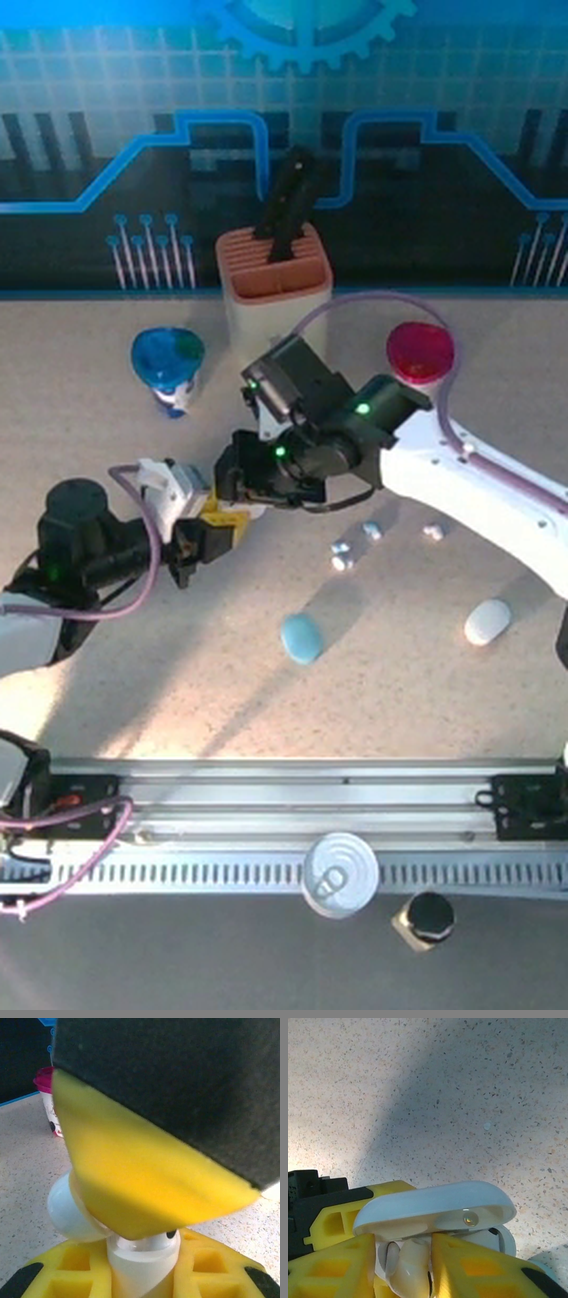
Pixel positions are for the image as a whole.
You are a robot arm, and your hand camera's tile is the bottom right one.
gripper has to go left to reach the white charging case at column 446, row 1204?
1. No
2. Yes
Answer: 1
